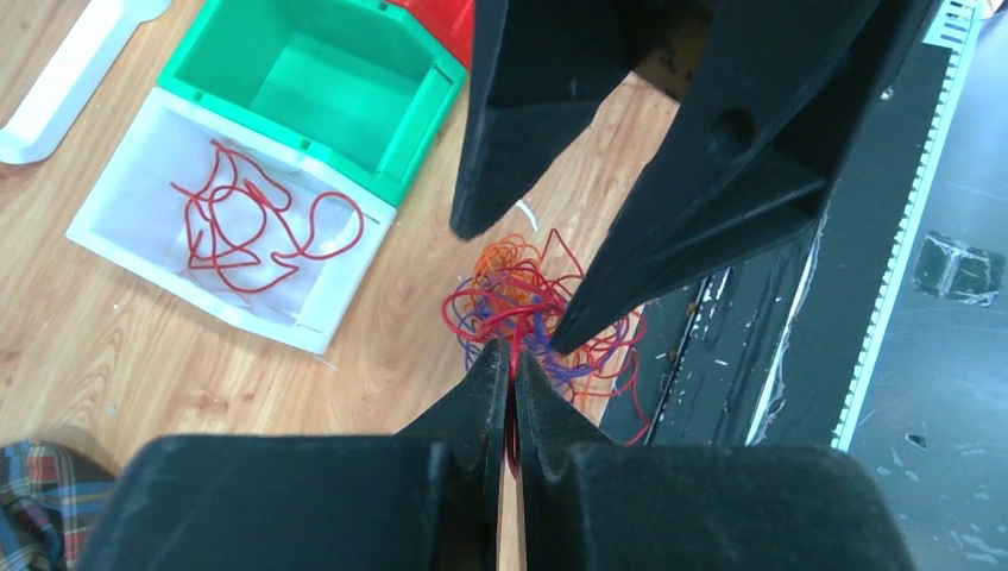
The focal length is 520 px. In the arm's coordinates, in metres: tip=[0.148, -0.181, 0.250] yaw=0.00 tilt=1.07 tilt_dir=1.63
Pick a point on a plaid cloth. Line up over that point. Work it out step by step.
Plaid cloth: pixel (54, 484)
Where the gripper would land: (543, 376)
Offset right in the image ≈ -0.354 m
Offset up in the image ≈ -0.087 m
Image right, in the arm's axes = (cos(yaw), sin(yaw)) = (cos(0.00), sin(0.00)) = (1.000, 0.000)
Image up, in the arm's axes = (-sin(yaw), cos(yaw)) = (0.000, 1.000)
Move = offset right · image right + offset up · image up = -0.354 · (1.000, 0.000) + (-0.087) · (0.000, 1.000) = (-0.354, -0.087) m
Goal = tip + move = (0.148, -0.181) + (-0.354, -0.087) = (-0.206, -0.268) m
Length of the move = √((-0.354)² + (-0.087)²) = 0.365 m
Already lined up (within 0.02 m)? 0.365 ≥ 0.02, so no
